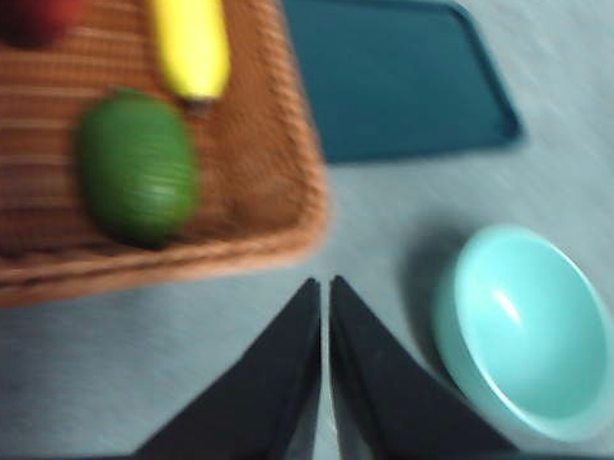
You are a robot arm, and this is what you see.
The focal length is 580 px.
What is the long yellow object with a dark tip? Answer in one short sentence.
It looks like a banana.
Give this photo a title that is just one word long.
Tabletop
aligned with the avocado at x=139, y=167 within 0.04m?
no
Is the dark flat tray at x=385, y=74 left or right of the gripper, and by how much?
Best guess: 0.048m right.
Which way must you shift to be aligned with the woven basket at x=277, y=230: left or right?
My answer: left.
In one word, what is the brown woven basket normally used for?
Holding
